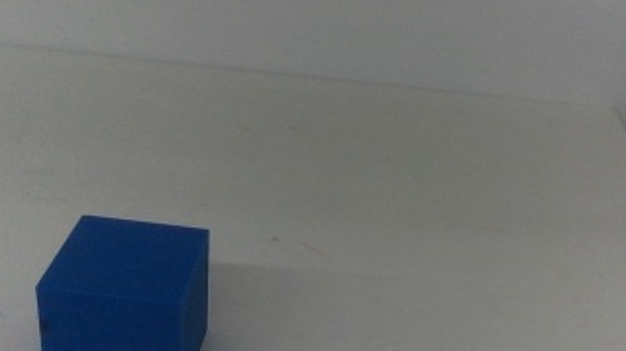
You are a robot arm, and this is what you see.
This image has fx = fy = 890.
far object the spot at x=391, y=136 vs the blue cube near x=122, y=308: the spot at x=391, y=136
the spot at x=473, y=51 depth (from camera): 65 cm
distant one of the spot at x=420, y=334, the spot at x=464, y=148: the spot at x=464, y=148
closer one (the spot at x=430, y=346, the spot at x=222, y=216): the spot at x=430, y=346
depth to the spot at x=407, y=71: 66 cm
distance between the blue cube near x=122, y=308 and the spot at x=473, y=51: 40 cm
